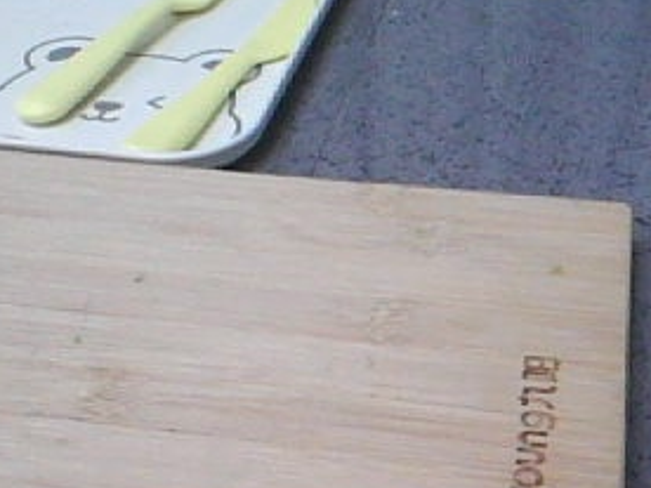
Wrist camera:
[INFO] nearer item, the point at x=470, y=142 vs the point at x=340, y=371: the point at x=340, y=371
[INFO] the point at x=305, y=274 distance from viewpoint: 14in
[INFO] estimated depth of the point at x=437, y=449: 12in
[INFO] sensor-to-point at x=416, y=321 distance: 13in
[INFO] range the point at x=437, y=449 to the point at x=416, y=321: 2in
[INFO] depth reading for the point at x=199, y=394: 13in
